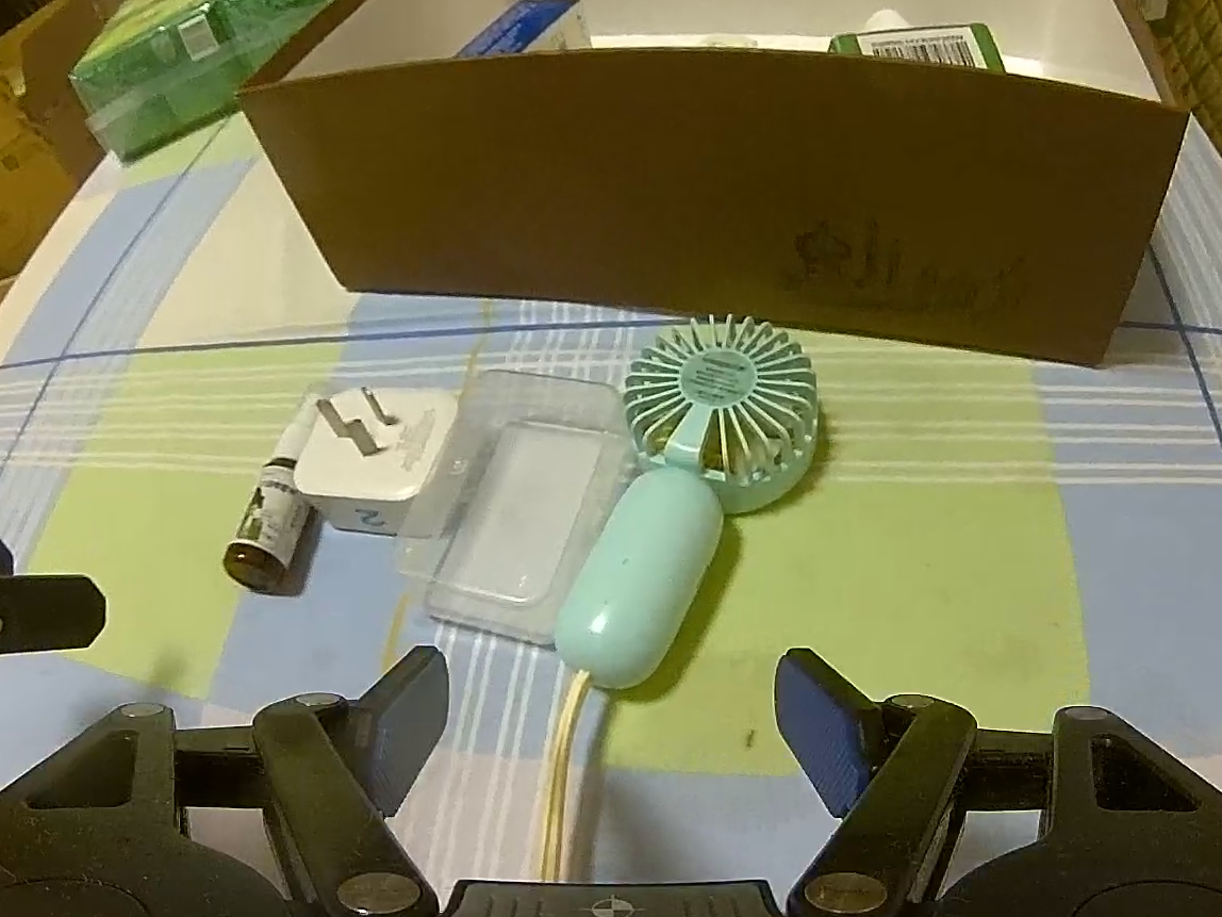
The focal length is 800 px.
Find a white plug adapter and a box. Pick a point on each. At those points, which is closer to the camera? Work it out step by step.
White plug adapter: pixel (374, 449), depth: about 27.0 cm
Box: pixel (805, 190), depth: about 24.3 cm
Compare the depths: 24.3 < 27.0
Answer: box
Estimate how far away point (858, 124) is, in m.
0.214
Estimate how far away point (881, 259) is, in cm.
25.8
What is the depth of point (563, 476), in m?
0.281
